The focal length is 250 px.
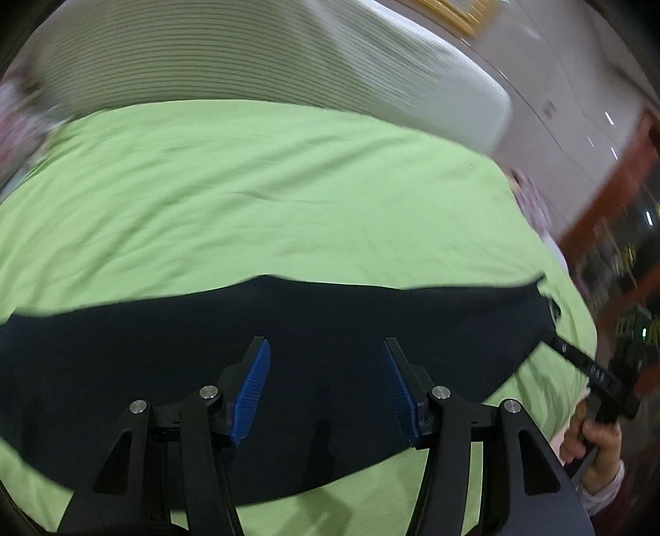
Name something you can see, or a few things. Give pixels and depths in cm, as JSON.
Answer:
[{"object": "pants", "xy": [289, 354], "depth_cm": 18.8}, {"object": "green sheet", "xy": [255, 186], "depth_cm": 29.5}]

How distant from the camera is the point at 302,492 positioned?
0.134 metres

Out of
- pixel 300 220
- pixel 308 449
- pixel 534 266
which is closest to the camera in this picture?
pixel 308 449

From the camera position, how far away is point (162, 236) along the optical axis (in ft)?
0.753

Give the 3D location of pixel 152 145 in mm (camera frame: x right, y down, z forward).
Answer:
(-279, -210, 297)

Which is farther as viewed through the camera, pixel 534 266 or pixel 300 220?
pixel 534 266

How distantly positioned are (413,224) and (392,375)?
0.914ft

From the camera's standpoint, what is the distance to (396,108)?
0.544 metres

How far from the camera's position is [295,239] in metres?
0.271

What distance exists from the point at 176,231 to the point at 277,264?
0.119 metres

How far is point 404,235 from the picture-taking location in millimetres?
321

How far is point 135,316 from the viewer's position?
0.159 meters

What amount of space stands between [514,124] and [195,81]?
143.8 centimetres

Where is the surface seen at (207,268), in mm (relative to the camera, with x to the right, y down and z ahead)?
(-113, -7, 225)

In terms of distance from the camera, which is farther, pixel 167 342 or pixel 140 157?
pixel 140 157

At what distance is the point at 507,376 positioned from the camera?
0.227 m

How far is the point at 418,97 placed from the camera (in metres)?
0.533

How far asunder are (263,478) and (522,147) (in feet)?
5.637
